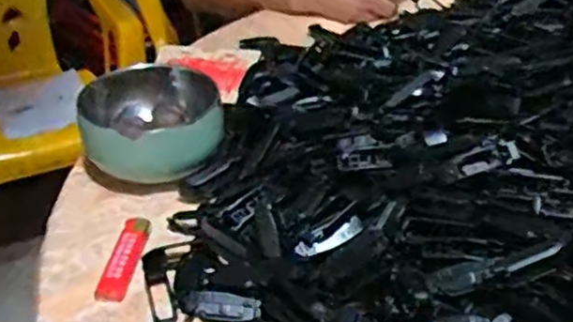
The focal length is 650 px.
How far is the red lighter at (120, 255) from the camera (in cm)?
48.4
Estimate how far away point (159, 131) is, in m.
0.539
